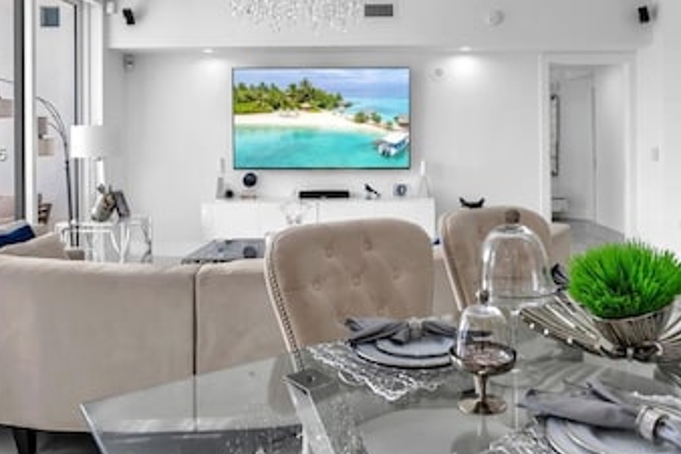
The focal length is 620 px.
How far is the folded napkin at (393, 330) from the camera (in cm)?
147.9
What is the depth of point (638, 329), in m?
1.262
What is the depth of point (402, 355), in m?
1.336
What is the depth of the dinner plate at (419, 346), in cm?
139.7
